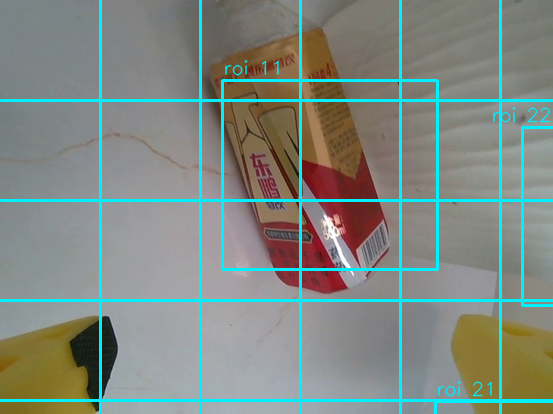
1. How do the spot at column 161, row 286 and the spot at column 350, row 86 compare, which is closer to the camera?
spot at column 161, row 286
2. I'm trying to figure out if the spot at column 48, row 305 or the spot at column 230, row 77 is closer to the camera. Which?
spot at column 48, row 305
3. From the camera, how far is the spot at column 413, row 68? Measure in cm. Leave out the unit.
18.0
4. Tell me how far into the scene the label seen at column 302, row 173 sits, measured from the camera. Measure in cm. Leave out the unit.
16.8
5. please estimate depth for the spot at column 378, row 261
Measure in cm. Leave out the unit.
20.2
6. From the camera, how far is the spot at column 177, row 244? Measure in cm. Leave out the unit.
18.1
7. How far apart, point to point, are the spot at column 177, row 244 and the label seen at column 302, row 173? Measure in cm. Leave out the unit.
7.7
